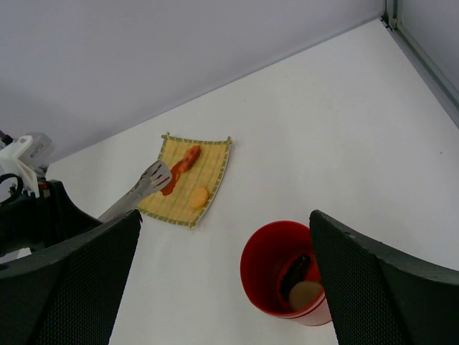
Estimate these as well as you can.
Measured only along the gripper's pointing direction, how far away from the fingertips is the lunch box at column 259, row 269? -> 6.6 centimetres
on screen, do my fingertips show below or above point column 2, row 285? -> above
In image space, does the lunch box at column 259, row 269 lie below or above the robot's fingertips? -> below
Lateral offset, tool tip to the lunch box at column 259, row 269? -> 4.6 centimetres to the right
